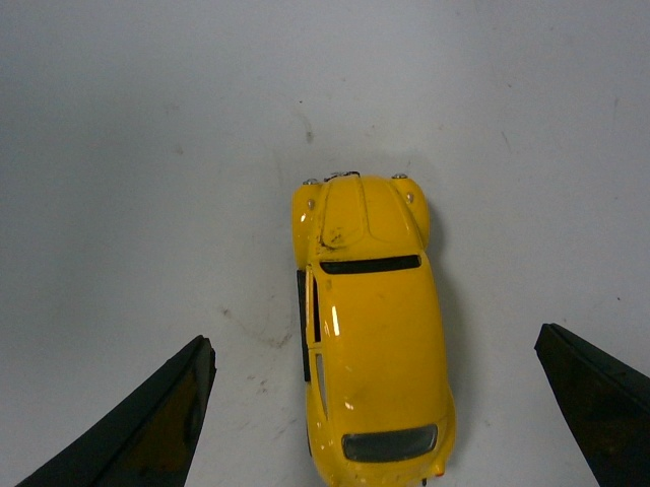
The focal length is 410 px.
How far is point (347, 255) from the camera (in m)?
0.124
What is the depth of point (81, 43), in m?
0.173
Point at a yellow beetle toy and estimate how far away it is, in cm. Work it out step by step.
Pixel: (371, 336)
Endpoints: (302, 335), (442, 324)
Span in pixels = √((442 - 302)² + (335 - 324)²) = 140 px
Real span ≈ 4.1 cm
Distance from the camera = focal length × real span / span in pixels = 410 × 4.1 / 140 = 12.0 cm
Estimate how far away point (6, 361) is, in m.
0.138
